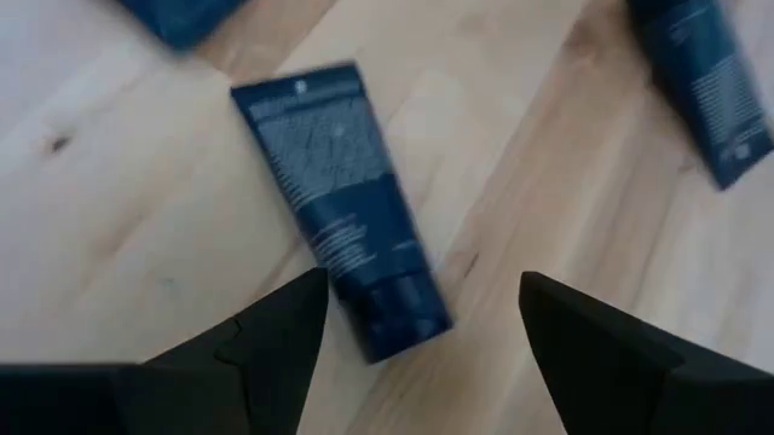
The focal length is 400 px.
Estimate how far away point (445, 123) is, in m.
0.155
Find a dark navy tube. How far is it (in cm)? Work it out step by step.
Location: (307, 112)
Edge pixels: (301, 228), (397, 181)
Apparent size = √((397 - 301)² + (228 - 181)²) = 107 px
Physical size ≈ 3.4 cm
Distance = focal length · physical size / apparent size = 400 · 3.4 / 107 = 12.7 cm
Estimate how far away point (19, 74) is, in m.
0.123
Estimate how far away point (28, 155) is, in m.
0.118
